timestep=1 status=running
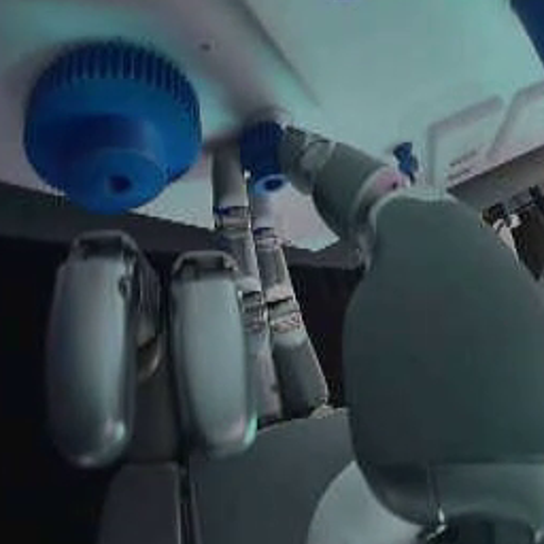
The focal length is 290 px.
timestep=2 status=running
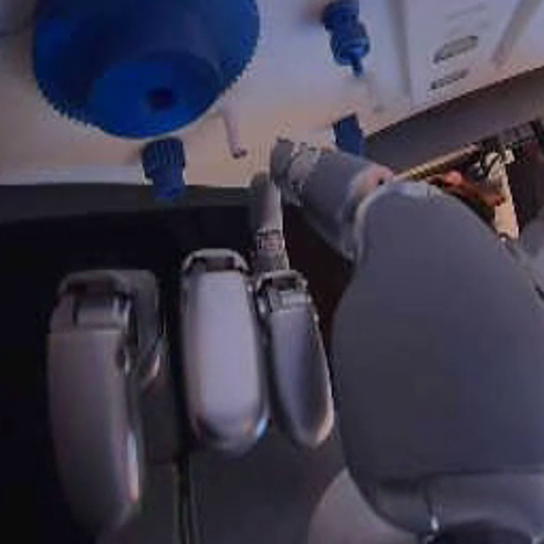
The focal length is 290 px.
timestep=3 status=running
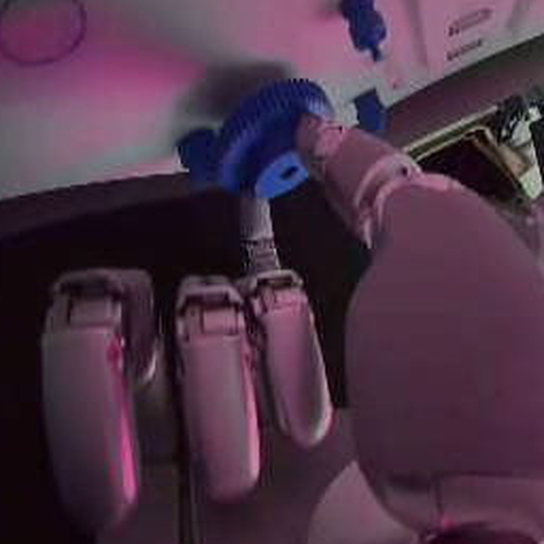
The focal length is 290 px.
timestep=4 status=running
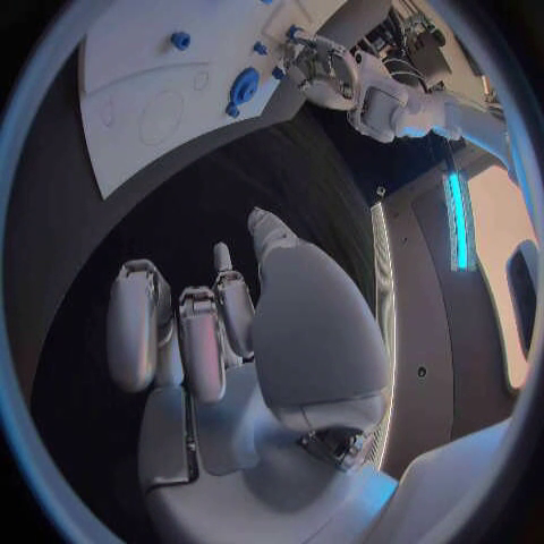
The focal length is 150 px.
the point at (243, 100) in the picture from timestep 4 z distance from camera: 0.20 meters
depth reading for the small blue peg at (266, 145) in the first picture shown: 0.12 meters
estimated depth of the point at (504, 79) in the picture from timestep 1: 0.11 meters
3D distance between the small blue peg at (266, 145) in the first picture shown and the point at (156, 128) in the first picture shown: 0.05 meters
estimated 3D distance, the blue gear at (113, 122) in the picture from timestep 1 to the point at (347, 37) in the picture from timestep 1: 0.07 meters
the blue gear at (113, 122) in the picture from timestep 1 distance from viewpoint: 0.07 meters
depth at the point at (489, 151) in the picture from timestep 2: 1.04 meters
